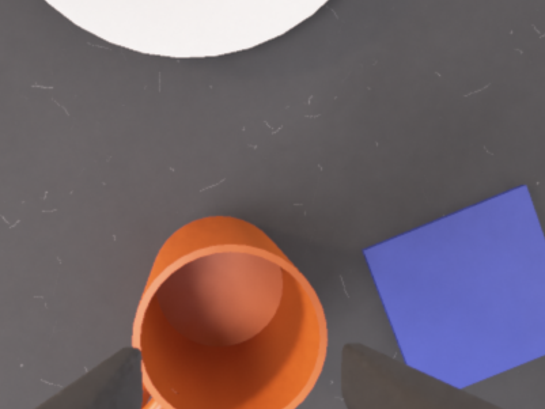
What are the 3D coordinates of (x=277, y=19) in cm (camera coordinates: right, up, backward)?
(0.2, 9.8, -27.3)

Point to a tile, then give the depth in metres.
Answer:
(473, 291), 0.322 metres

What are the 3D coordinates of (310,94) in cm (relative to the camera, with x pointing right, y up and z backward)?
(2.1, 6.3, -29.9)

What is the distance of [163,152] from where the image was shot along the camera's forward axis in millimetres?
289

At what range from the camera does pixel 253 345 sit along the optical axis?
0.291 meters

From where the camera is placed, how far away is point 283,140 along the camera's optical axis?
0.299 meters

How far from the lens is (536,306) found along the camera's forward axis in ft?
1.079

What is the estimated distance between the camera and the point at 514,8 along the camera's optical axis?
312 millimetres

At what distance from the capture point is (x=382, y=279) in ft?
1.026

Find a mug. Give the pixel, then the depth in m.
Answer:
(226, 330), 0.301 m

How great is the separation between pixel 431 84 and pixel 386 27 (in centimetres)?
4.2

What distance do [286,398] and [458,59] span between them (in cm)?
21.4

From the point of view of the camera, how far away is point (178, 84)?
28.6 cm

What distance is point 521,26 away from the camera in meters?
0.314
